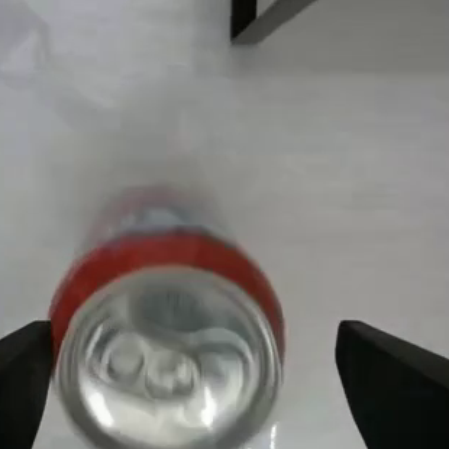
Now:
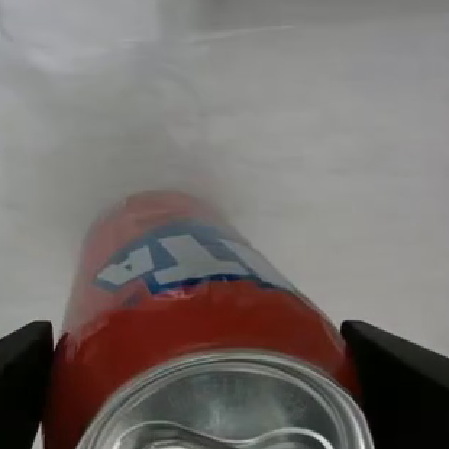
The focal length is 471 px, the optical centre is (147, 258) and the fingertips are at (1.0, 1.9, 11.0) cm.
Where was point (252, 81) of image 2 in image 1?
[262, 114]
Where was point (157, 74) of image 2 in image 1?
[176, 101]
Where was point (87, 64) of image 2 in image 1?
[118, 88]
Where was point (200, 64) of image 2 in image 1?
[217, 96]
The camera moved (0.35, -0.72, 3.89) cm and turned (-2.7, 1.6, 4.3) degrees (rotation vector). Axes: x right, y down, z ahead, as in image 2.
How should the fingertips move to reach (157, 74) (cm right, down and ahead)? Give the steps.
Match in image 1: (176, 101)
Lens distortion: small
Without the rotation = (176, 101) rotated by (2.7, -1.6, -4.3) degrees = (150, 75)
Shift in x = 150 - 157 = -7 px, too small to triangulate
Estimated depth ~ 17.7 cm
Right of the camera = (x - centre x) * depth / focal length = (157 - 147) * 17.7 / 471 = 0.4 cm
Down from the camera = (y - centre y) * depth / focal length = (74 - 258) * 17.7 / 471 = -6.9 cm
From the fingertips = (right, down, depth) - fingertips = (0.4, -6.9, 17.7) - (1.0, 1.9, 11.0) = (-0.6, -8.8, 6.7) cm
Between the fingers? no
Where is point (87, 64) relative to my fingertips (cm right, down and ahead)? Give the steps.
Match in image 1: (118, 88)
Lens distortion: small
Without the rotation = (118, 88) rotated by (2.7, -1.6, -4.3) degrees = (90, 65)
Shift in x = 90 - 87 = 3 px, too small to triangulate
Estimated depth ~ 17.4 cm
Right of the camera = (x - centre x) * depth / focal length = (87 - 147) * 17.4 / 471 = -2.2 cm
Down from the camera = (y - centre y) * depth / focal length = (64 - 258) * 17.4 / 471 = -7.2 cm
From the fingertips = (right, down, depth) - fingertips = (-2.2, -7.2, 17.4) - (1.0, 1.9, 11.0) = (-3.2, -9.1, 6.4) cm
Between the fingers? no
